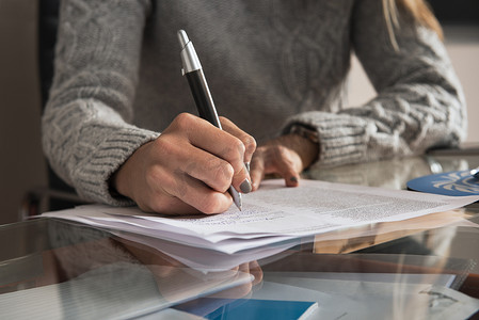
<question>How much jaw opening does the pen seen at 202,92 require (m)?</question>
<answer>0.011 m</answer>
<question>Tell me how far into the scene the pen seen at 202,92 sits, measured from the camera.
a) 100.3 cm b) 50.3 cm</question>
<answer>b</answer>
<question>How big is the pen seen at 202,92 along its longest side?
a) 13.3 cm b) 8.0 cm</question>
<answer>a</answer>
